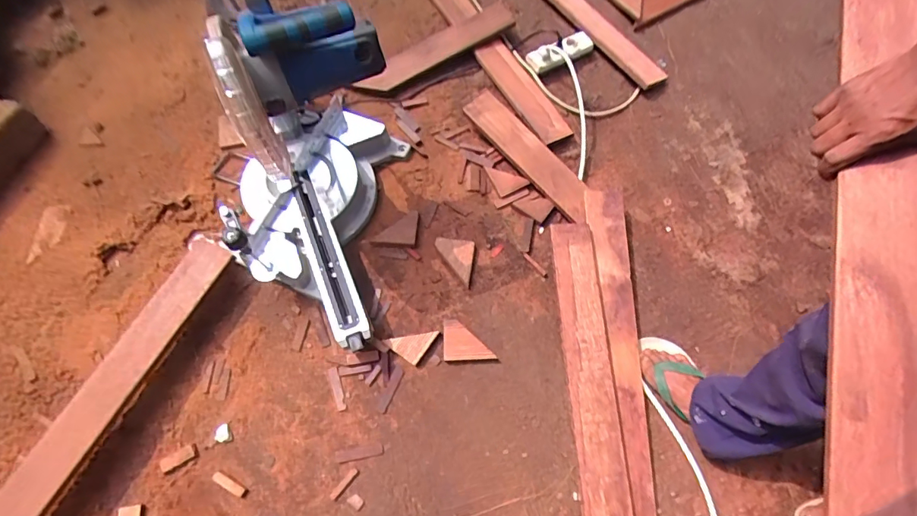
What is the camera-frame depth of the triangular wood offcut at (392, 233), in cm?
106.5
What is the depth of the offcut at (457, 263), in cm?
104.2
